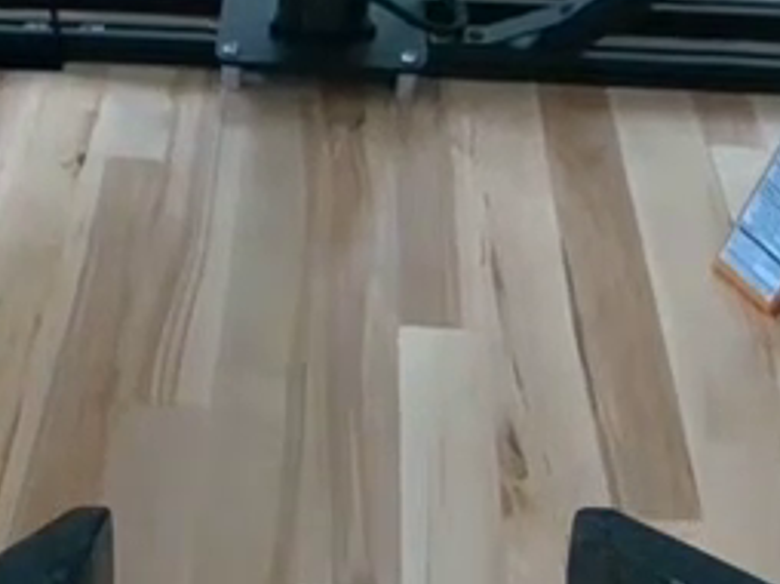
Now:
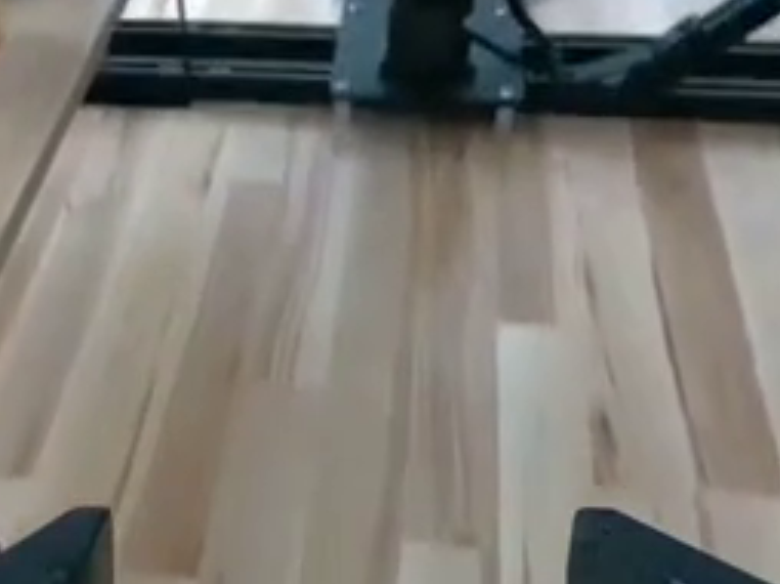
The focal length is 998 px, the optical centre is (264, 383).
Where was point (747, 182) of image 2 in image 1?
[660, 156]
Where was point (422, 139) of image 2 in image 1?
[316, 107]
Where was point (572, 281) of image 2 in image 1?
[479, 274]
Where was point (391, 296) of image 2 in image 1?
[284, 295]
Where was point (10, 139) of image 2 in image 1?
out of view
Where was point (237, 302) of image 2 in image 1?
[115, 305]
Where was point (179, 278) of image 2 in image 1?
[49, 277]
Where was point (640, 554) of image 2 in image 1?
on the gripper
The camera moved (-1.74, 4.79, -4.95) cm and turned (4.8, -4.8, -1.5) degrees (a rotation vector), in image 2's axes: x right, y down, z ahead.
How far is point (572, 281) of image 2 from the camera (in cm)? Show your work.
In image 1: (479, 274)
Lens distortion: small
With the camera's turn undone = (479, 274) rotated by (-4.8, 4.8, 1.5) degrees = (569, 363)
Shift in y = 363 − 281 = 82 px
Pixels from centre = 363 − 383 = -20 px
Depth = (focal length × move down − pixels from centre × move ahead) ÷ shift = (998 × 4.79 − (-20) × (-4.95)) ÷ 82 = (4780.42 − 99) ÷ 82 = 4681.42 ÷ 82 = 57.1 cm
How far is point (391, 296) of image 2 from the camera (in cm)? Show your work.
In image 1: (284, 295)
Lens distortion: small
With the camera's turn undone = (284, 295) rotated by (-4.8, 4.8, 1.5) degrees = (369, 380)
Shift in y = 380 − 296 = 84 px
Pixels from centre = 380 − 383 = -3 px
Depth = (focal length × move down − pixels from centre × move ahead) ÷ shift = (998 × 4.79 − (-3) × (-4.95)) ÷ 84 = (4780.42 − 14.85) ÷ 84 = 4765.57 ÷ 84 = 56.7 cm
